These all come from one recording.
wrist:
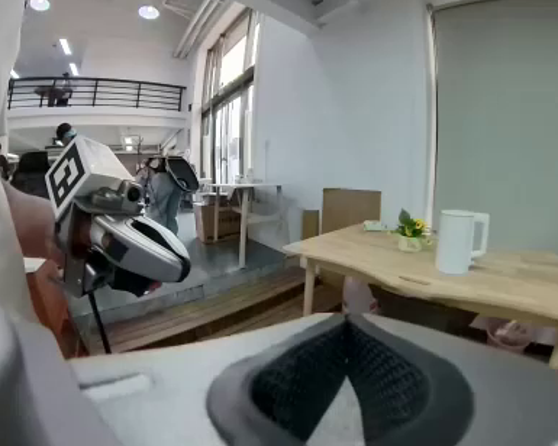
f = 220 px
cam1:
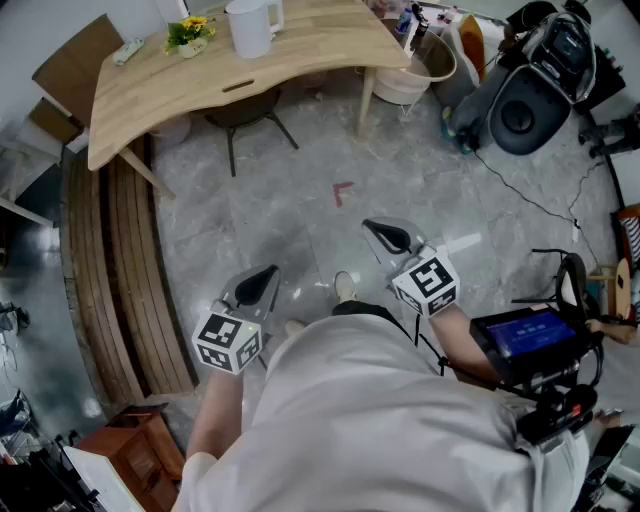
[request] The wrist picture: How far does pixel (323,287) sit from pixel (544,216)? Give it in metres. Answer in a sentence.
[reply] Pixel (544,216) and pixel (323,287) are 1.92 m apart.
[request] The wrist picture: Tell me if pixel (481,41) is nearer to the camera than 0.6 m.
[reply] no
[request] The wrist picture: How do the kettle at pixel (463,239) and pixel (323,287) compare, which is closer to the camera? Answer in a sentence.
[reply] Of pixel (323,287) and the kettle at pixel (463,239), the one nearer the lens is the kettle at pixel (463,239).
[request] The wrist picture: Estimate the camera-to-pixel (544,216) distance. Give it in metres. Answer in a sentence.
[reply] Along the camera's viewing axis, pixel (544,216) is 0.70 m out.
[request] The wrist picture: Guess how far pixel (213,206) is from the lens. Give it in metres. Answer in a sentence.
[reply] Pixel (213,206) lies at roughly 2.78 m from the camera.
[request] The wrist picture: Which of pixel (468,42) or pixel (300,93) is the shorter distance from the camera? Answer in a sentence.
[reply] Pixel (468,42) and pixel (300,93) differ in depth, and the closer of them is pixel (468,42).
